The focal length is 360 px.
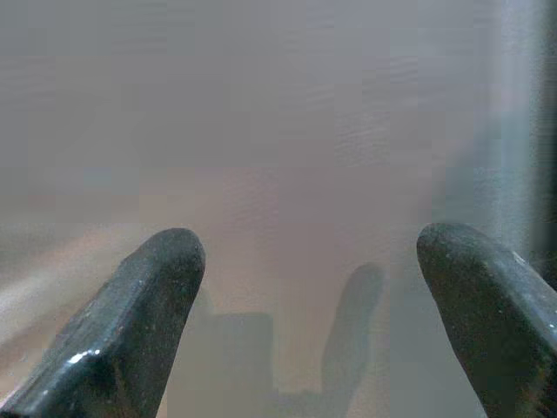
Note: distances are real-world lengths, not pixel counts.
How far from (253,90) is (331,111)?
0.102ft

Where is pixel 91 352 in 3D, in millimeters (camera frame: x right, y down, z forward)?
(-29, 22, 55)

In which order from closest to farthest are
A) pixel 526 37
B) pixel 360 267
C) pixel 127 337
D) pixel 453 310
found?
pixel 127 337, pixel 453 310, pixel 526 37, pixel 360 267

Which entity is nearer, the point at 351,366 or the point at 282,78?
the point at 282,78

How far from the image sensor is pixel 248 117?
0.14 m

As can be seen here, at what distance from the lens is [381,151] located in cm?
13.2

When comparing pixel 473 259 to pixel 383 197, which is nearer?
pixel 473 259

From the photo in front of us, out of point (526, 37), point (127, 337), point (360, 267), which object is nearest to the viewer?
point (127, 337)

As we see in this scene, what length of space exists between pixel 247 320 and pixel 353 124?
0.359ft

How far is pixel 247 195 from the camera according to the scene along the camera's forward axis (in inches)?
6.03

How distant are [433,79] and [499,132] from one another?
2.9cm

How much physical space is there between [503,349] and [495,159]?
0.265ft

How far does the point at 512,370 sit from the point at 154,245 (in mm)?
77

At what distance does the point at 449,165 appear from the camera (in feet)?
0.42

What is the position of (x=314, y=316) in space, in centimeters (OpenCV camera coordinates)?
(1.7, 5.1, 16.8)

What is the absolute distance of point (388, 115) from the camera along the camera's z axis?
128 mm

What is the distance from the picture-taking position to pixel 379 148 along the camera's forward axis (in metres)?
0.13

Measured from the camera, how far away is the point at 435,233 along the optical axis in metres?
0.09

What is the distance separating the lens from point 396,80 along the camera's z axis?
0.12m

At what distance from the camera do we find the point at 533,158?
122 millimetres

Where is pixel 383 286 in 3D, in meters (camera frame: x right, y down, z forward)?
(0.044, 0.032, 0.150)

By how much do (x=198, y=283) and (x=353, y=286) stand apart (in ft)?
0.26

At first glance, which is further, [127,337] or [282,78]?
[282,78]
